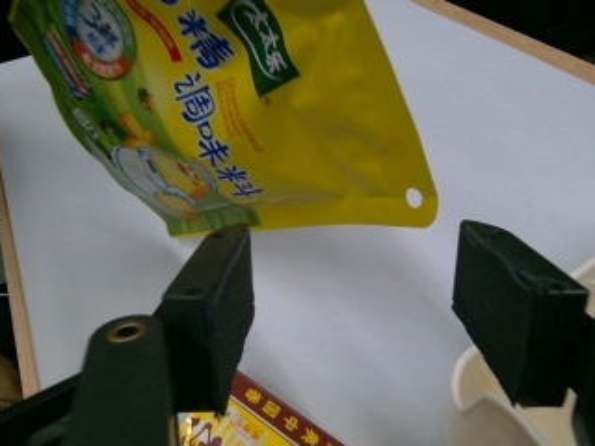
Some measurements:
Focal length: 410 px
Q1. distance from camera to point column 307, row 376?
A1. 8.5 in

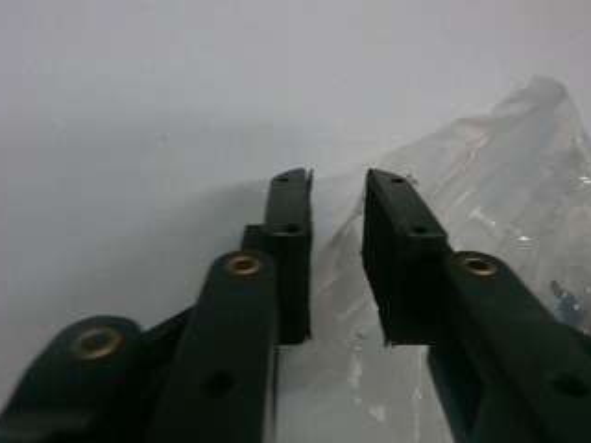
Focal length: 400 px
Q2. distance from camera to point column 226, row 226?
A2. 4.1 in

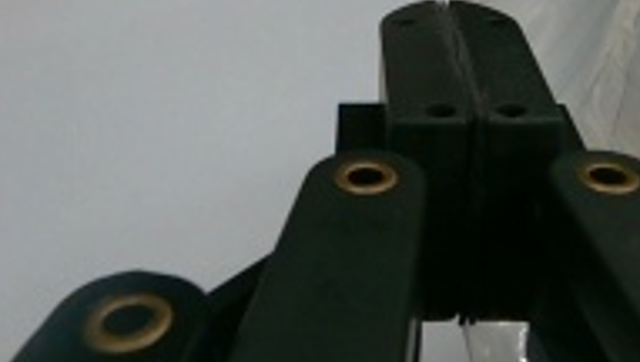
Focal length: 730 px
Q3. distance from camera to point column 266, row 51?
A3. 14.1 in

